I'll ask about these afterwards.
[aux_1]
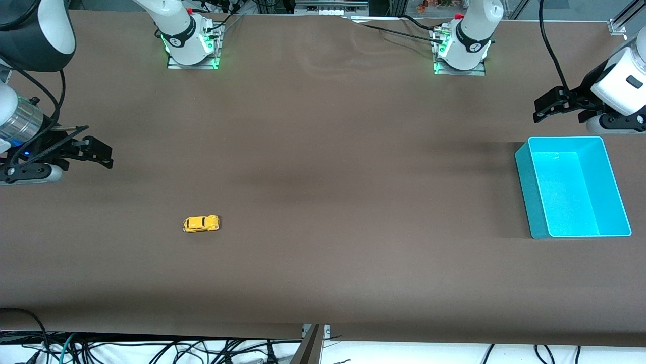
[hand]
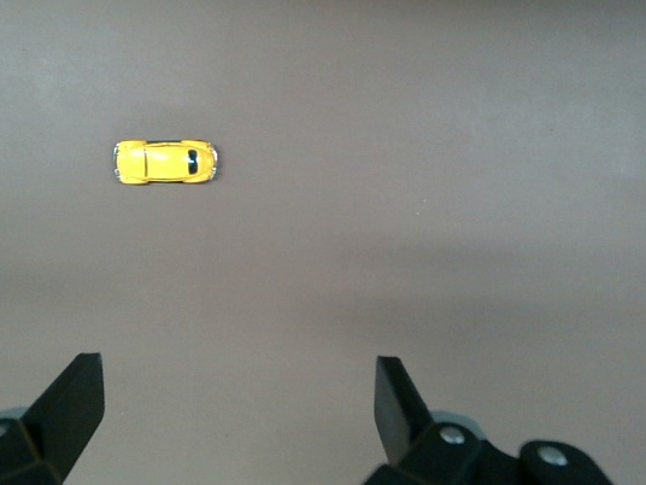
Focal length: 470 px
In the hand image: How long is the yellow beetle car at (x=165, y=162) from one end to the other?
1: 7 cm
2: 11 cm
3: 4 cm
2
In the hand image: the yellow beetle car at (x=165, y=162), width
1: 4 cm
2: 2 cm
1
